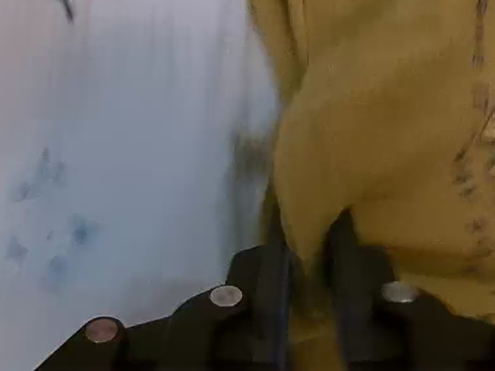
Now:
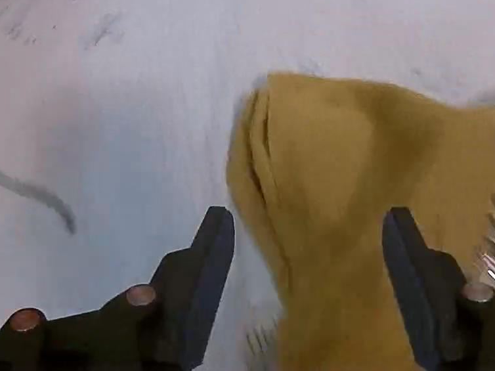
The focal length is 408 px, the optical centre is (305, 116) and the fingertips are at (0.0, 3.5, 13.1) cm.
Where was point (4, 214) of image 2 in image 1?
[3, 7]
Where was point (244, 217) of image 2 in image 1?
[258, 20]
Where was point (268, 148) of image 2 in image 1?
out of view
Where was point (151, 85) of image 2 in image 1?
out of view
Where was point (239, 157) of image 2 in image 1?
out of view
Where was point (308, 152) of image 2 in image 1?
out of view
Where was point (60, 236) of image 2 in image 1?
[59, 26]
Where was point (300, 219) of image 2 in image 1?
[320, 20]
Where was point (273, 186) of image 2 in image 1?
out of view
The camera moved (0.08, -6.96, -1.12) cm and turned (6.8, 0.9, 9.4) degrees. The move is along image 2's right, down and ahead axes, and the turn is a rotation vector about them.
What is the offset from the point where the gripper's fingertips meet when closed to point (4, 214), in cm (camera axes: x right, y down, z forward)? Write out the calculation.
In image 1: (3, 7)
Lens distortion: too large to triangulate
Depth ≈ 19.3 cm
Right of the camera ≈ -18.3 cm
Down from the camera ≈ 5.9 cm
Offset = (right, down, depth) - fingertips = (-18.3, 5.9, 19.3) - (0.0, 3.5, 13.1) = (-18.3, 2.4, 6.2) cm
Between the fingers? no
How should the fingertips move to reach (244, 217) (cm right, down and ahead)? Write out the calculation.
In image 1: (258, 20)
Lens distortion: small
With the camera's turn undone = (258, 20) rotated by (-6.8, -0.9, -9.4) degrees = (242, 79)
Parallax in y = 79 - 217 = -138 px
Pixels from centre = 79 - 116 = -37 px
Depth = (focal length · move down - pixels from centre · move ahead) / parallax = (408 · (-6.96) - (-37) · (-1.12)) / (-138) = (-2839.68 - 41.44) / (-138) = -2881.12 / (-138) = 20.9 cm
Right of the camera = (x - centre x) · depth / focal length = (244 - 305) · 20.9 / 408 = -3.1 cm
Down from the camera = (y - centre y) · depth / focal length = (217 - 116) · 20.9 / 408 = 5.2 cm
Offset = (right, down, depth) - fingertips = (-3.1, 5.2, 20.9) - (0.0, 3.5, 13.1) = (-3.1, 1.7, 7.8) cm
Between the fingers? no
